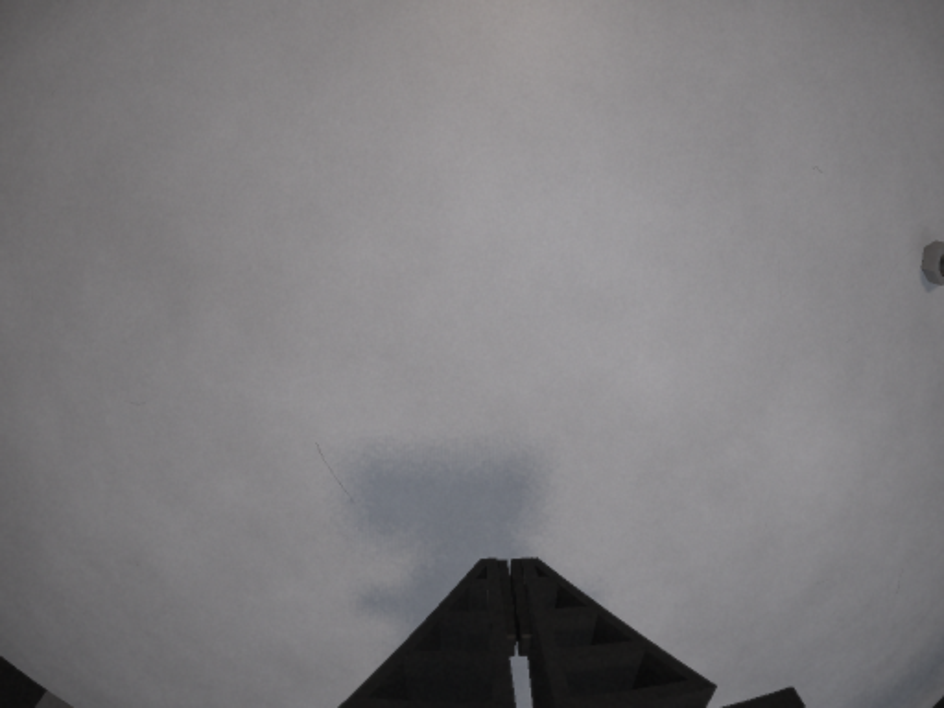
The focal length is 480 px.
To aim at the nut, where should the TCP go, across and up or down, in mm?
Right: 180 millimetres, then up: 79 millimetres.
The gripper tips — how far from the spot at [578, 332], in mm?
~76 millimetres.
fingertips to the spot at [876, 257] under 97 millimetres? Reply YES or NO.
NO.
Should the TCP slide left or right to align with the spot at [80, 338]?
Left.
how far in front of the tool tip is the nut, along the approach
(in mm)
~45 millimetres.
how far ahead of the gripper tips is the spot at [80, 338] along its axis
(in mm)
~60 millimetres.
